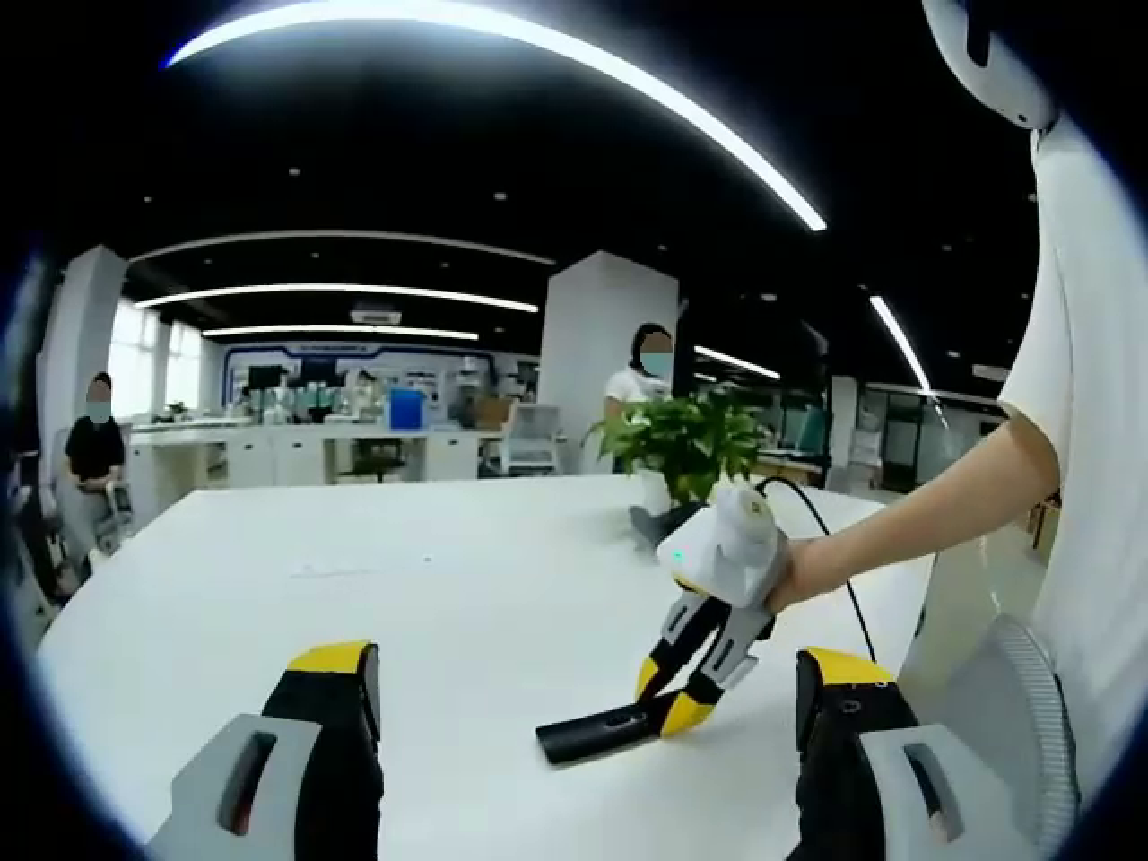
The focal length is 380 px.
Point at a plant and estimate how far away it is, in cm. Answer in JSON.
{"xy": [691, 440], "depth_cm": 70.4}
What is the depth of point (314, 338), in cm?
411.2
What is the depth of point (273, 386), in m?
3.753
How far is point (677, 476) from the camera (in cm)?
75.2
